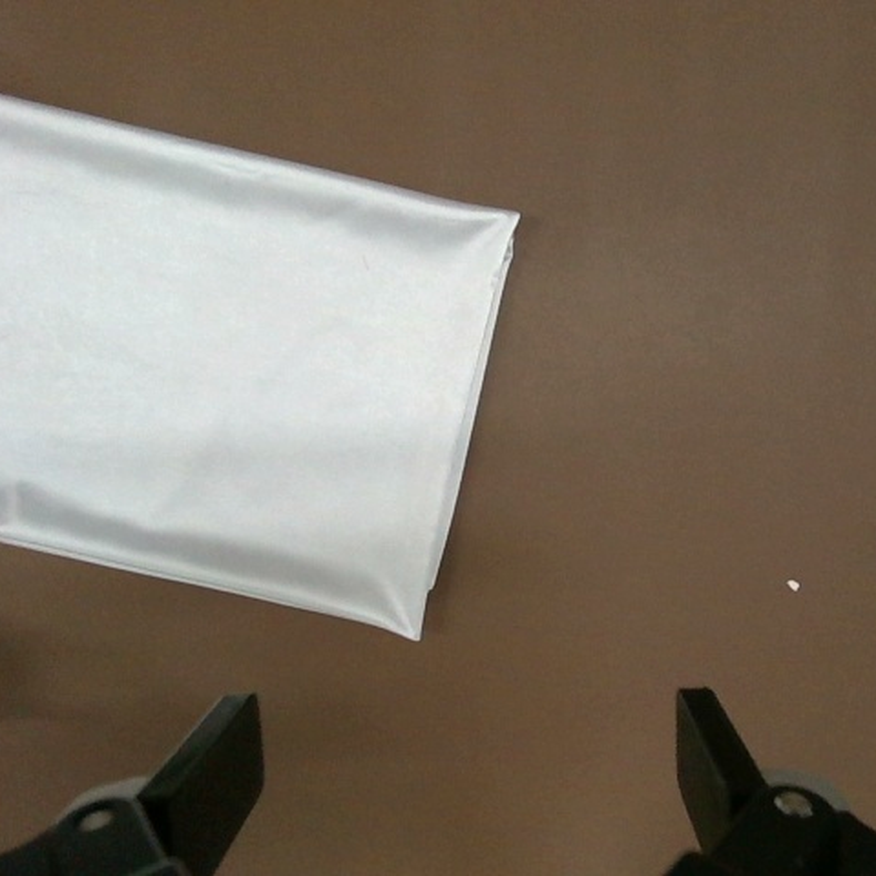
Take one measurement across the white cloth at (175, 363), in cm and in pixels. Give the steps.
Actual size: about 34.8 cm
Endpoints: (129, 568), (225, 148)
Size in the image = sqrt((225 - 129)^2 + (568 - 148)^2) = 431 px
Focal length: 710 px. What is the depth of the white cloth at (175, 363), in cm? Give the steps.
Depth = focal length * actual size / size in the image = 710 * 34.8 / 431 = 57.3 cm
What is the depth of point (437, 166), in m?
0.556
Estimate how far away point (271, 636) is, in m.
0.591
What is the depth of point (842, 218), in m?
0.560
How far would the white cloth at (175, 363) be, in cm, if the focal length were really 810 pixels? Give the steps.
Depth = focal length * actual size / size in the image = 810 * 34.8 / 431 = 65.4 cm
